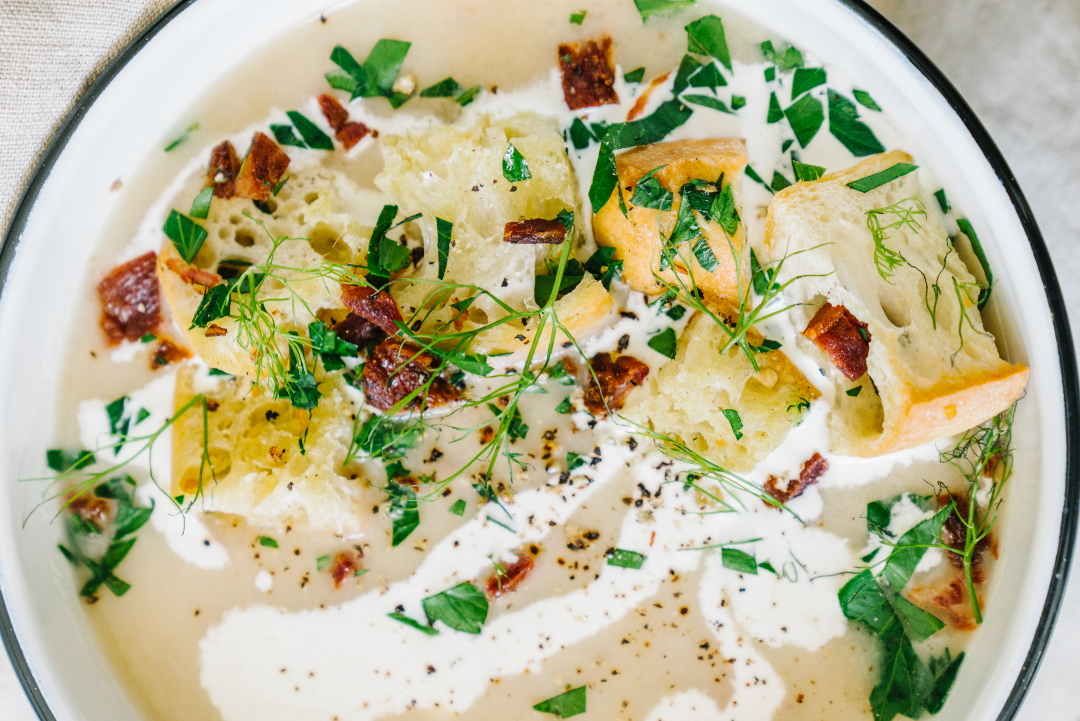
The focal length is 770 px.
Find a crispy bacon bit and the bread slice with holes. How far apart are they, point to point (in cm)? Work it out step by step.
Crispy bacon bit: at (403, 377), depth ≈ 11.4 cm
Bread slice with holes: at (892, 308), depth ≈ 10.9 cm
Difference in the image plane ≈ 7.1 cm
Depth difference = 11.4 − 10.9 = 0.5 cm
Straight-line distance = √(difference in the image plane² + depth difference²) = √(7.1² + 0.5²) = 7.1 cm
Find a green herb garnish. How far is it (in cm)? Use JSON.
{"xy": [882, 177], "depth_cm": 11.1}
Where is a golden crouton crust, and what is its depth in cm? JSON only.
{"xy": [645, 223], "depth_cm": 10.6}
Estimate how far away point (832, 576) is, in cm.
12.3
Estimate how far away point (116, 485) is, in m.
0.126
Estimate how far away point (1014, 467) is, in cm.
11.6
